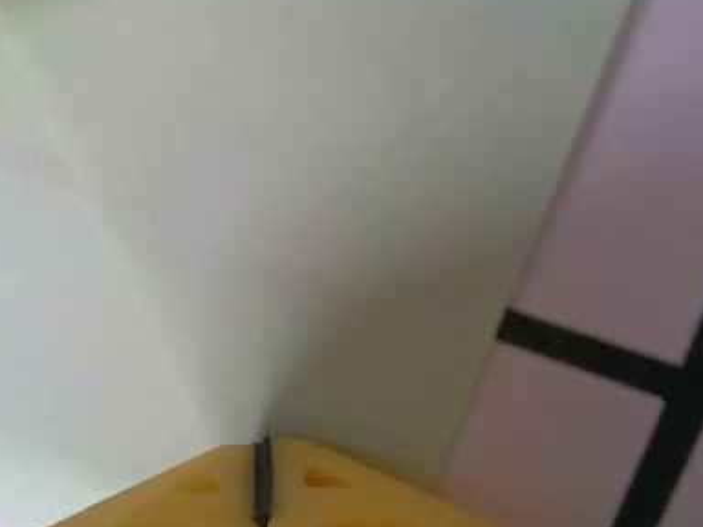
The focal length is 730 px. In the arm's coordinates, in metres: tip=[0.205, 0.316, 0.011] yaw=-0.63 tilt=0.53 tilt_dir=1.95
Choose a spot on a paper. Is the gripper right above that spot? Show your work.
Paper: at (268, 176)
Spot straight below the gripper: (275, 472)
Offset right in the image ≈ 0.001 m
Offset up in the image ≈ 0.040 m
Image right, in the arm's axes = (cos(yaw), sin(yaw)) = (cos(-0.63), sin(-0.63)) = (0.808, -0.589)
Image up, in the arm's axes = (-sin(yaw), cos(yaw)) = (0.589, 0.808)
Move = offset right × image right + offset up × image up = 0.001 × (0.808, -0.589) + 0.040 × (0.589, 0.808) = (0.024, 0.032) m
New position = tip + move = (0.205, 0.316) + (0.024, 0.032) = (0.229, 0.348) m
Length of the move = √(0.024² + 0.032²) = 0.040 m
Lined up (within 0.02 m)? 0.040 ≥ 0.02, so no
